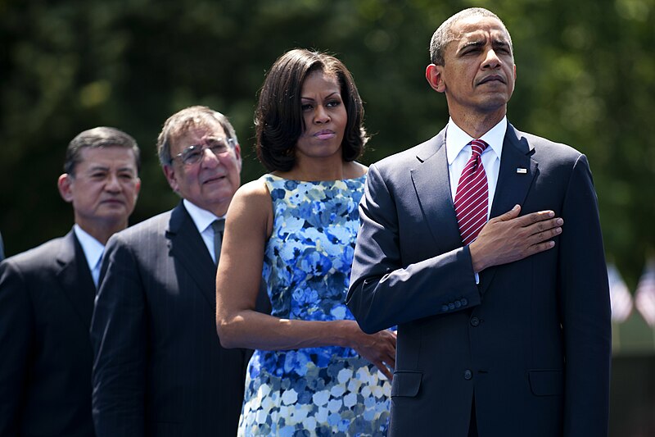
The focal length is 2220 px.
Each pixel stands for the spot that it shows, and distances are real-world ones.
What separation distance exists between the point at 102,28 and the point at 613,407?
1351 centimetres

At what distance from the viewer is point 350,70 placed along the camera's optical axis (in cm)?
3381

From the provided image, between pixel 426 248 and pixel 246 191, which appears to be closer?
pixel 426 248

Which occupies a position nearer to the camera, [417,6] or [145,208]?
[145,208]

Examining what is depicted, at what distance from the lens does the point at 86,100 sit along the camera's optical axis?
101 ft

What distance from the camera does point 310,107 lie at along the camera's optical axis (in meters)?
8.93

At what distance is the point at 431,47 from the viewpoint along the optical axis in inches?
310

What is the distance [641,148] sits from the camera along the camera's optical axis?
5328 cm

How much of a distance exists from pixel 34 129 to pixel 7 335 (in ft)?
66.1

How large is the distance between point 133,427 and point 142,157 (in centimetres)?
2340

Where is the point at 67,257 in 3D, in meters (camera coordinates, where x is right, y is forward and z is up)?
(-1.41, 12.01, -0.21)

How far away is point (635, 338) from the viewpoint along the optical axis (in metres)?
41.9

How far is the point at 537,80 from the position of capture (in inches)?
1475

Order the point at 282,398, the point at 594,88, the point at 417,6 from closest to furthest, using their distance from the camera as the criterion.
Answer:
the point at 282,398 → the point at 417,6 → the point at 594,88

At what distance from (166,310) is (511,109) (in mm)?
26850

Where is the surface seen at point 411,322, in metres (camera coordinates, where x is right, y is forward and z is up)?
(0.28, 7.29, -0.34)

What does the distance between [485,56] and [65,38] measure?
2446 centimetres

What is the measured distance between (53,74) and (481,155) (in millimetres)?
23943

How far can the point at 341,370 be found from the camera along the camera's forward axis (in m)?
8.74

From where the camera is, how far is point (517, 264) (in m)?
6.98

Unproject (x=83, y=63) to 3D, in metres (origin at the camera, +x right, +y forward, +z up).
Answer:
(-3.52, 31.89, 2.23)

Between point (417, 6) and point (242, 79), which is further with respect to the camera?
point (417, 6)

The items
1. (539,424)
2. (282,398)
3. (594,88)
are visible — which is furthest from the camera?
(594,88)
